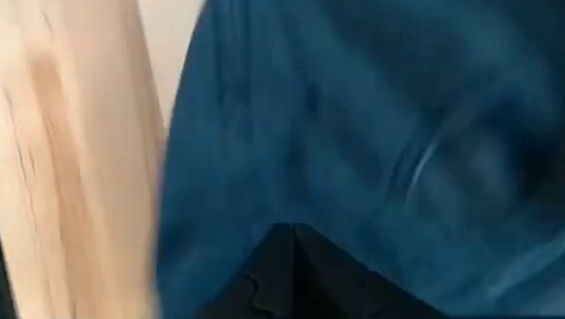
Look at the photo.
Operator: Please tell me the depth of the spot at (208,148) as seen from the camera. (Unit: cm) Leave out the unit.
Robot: 15.0
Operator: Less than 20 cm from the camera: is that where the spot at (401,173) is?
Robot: yes
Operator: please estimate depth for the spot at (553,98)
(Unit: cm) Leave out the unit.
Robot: 13.3
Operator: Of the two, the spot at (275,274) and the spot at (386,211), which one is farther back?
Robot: spot at (386,211)
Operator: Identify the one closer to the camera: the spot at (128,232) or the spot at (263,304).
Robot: spot at (263,304)
